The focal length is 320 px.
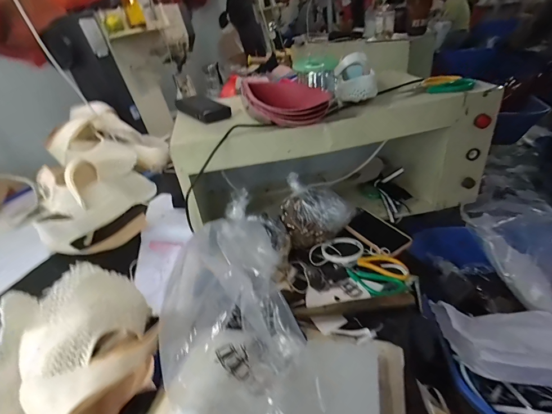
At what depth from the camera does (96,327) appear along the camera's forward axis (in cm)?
44.4

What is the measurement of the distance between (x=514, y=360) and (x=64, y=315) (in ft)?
2.132

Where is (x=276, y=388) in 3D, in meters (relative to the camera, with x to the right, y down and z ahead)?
(0.000, 0.236, 0.420)

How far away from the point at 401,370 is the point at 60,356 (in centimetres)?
45.5

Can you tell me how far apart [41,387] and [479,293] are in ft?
2.792

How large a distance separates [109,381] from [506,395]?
64.0 cm

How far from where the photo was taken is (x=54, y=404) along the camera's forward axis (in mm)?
385

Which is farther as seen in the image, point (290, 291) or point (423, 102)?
point (423, 102)

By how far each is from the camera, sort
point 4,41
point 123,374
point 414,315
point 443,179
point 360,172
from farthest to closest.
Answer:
1. point 4,41
2. point 360,172
3. point 443,179
4. point 414,315
5. point 123,374

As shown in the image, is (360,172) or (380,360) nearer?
(380,360)

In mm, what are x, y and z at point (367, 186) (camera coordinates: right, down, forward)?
(244, -55, 863)

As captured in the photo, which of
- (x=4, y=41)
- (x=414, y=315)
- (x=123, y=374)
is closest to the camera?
(x=123, y=374)

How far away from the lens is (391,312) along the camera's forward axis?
54.6cm

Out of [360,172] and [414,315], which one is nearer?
[414,315]

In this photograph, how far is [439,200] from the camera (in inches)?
32.09

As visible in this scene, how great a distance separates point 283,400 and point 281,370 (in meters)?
0.037

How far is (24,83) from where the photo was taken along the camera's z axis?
2.039m

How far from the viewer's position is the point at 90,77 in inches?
40.61

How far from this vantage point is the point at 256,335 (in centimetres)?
47.7

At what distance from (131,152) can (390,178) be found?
0.692 meters

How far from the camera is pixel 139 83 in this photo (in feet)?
3.744

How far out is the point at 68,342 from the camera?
0.418m

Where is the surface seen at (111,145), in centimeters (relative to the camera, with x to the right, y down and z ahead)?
(-43.7, -16.4, 85.8)
